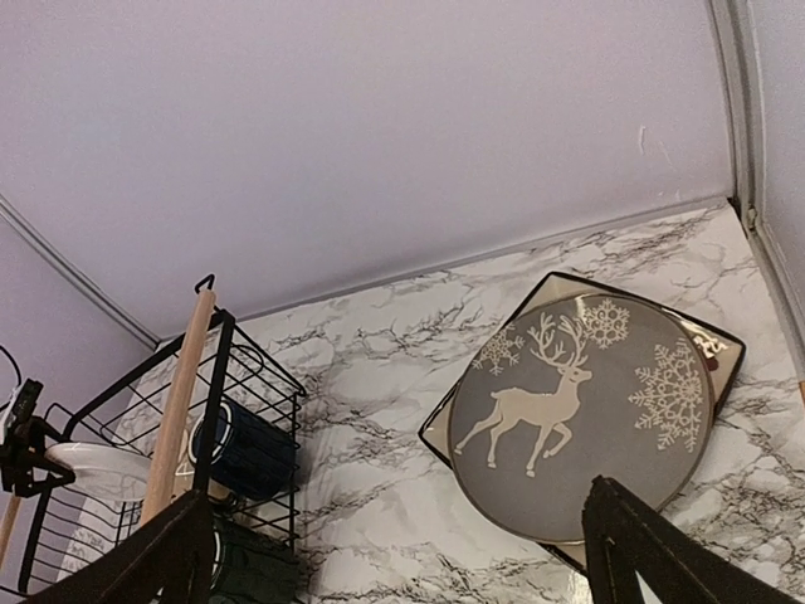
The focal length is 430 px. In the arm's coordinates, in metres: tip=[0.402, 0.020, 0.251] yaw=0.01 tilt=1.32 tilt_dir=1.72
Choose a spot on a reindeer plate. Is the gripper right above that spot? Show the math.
Reindeer plate: pixel (599, 390)
Where the gripper would land: (568, 595)
Error right in the image: about 0.061 m
Error up in the image: about 0.144 m
Image right, in the arm's axes = (cos(yaw), sin(yaw)) = (cos(0.01), sin(0.01)) = (1.000, 0.010)
Image up, in the arm's axes = (-sin(yaw), cos(yaw)) = (-0.010, 1.000)
Move = error right * image right + error up * image up = 0.061 * (1.000, 0.010) + 0.144 * (-0.010, 1.000) = (0.060, 0.145) m
New position = tip + move = (0.402, 0.020) + (0.060, 0.145) = (0.462, 0.165) m
Distance to move = sqrt(0.060^2 + 0.145^2) = 0.157 m
Lined up (within 0.02 m)? 0.157 >= 0.02, so no
